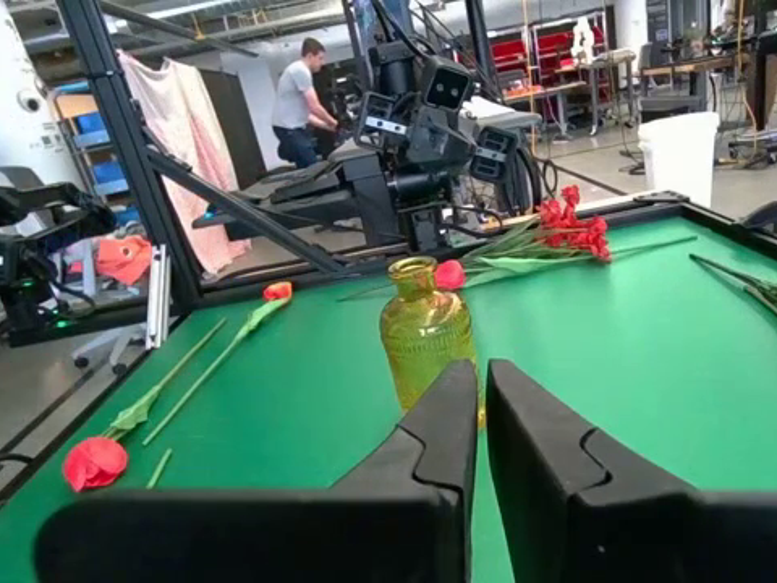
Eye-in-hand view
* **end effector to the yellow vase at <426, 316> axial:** 23 centimeters
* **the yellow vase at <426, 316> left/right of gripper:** Left
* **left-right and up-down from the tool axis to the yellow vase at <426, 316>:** Left: 1 centimeter; down: 8 centimeters
